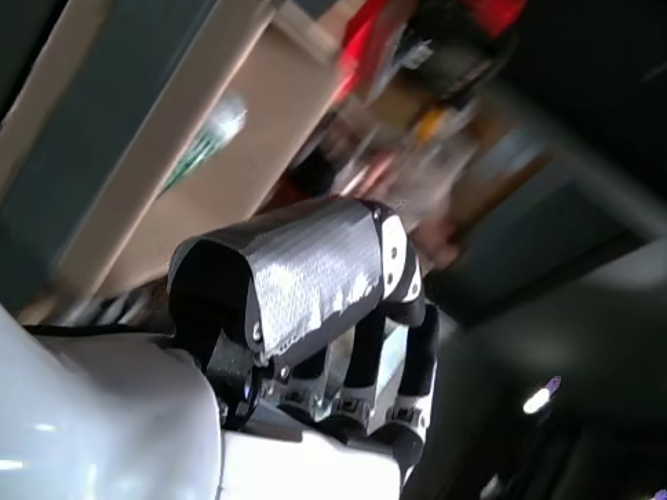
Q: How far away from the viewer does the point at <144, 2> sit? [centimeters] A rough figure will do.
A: 25cm.
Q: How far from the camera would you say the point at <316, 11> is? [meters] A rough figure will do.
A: 0.57m.
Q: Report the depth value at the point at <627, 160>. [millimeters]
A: 3275mm.
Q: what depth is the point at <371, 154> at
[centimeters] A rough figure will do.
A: 230cm.
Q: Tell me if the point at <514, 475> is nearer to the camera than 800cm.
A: Yes.
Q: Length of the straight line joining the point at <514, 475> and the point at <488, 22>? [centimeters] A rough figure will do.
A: 448cm.
